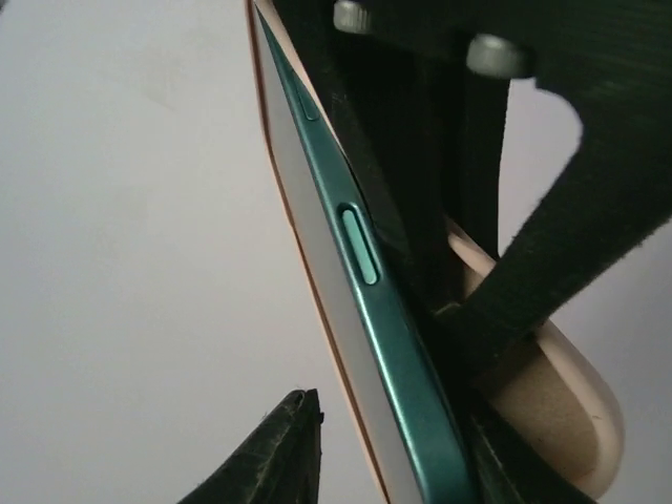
Input: I'd like the distance from the camera to the point at column 484, row 479. I need it in meters.
Output: 0.064 m
Input: Which of the two, the point at column 392, row 160 or the point at column 32, row 139, is further from the camera?
Output: the point at column 32, row 139
Input: what depth is the point at column 551, row 446 at
I need it in meters.
Output: 0.074 m
Input: How far away from the viewer does the point at column 2, row 446 sit (meters)?
Output: 0.517 m
Input: Tell me the distance from the camera to the point at column 337, row 237. I need it in meters.
Output: 0.084 m
Input: Give me the depth of the point at column 414, row 184. I need it in meters.
Output: 0.070 m
Input: If you measured straight from the point at column 484, row 479 to the point at column 392, row 160 with a ruler, what would you get (meters)?
Output: 0.048 m
